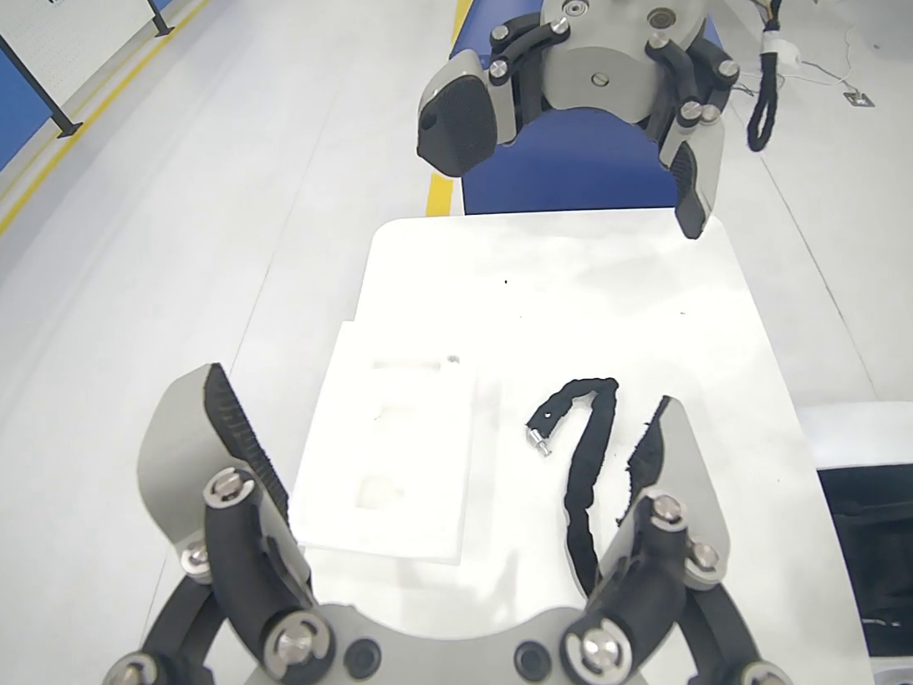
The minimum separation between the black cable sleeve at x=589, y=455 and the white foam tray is 72 millimetres.
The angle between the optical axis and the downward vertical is 36°.
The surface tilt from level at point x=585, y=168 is 87°.
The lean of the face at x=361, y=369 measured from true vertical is 82°.
